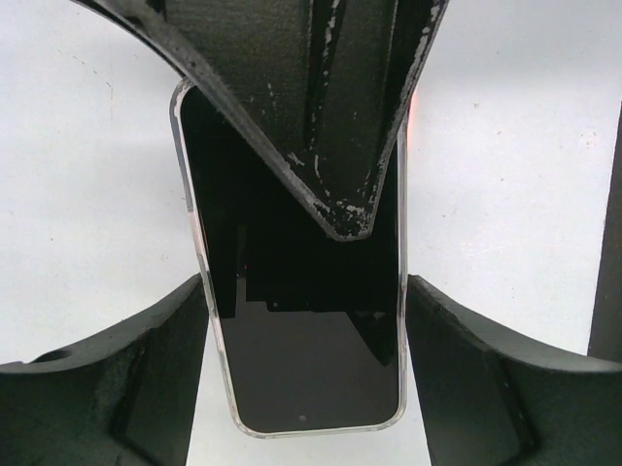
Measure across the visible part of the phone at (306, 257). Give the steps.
Actual size: about 7.5 cm
Endpoints: (199, 259), (404, 257)
Size in the image = sqrt((404 - 199)^2 + (259 - 257)^2) = 205 px
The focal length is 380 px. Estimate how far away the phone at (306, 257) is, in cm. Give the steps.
Depth = focal length * actual size / size in the image = 380 * 7.5 / 205 = 13.9 cm
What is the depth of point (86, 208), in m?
0.355
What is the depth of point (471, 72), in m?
0.255
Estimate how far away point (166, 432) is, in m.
0.096
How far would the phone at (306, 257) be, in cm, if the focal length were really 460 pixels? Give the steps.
Depth = focal length * actual size / size in the image = 460 * 7.5 / 205 = 16.8 cm
